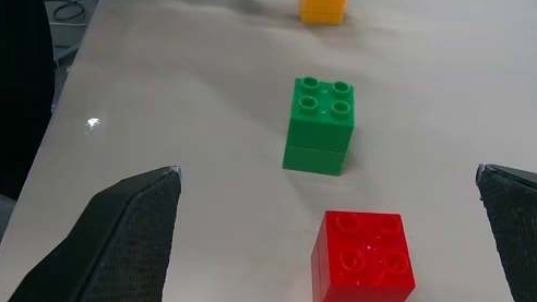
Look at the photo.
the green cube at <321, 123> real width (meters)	0.030
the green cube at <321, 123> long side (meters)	0.046
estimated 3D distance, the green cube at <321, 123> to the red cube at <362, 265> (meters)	0.075
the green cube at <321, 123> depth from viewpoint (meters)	0.206
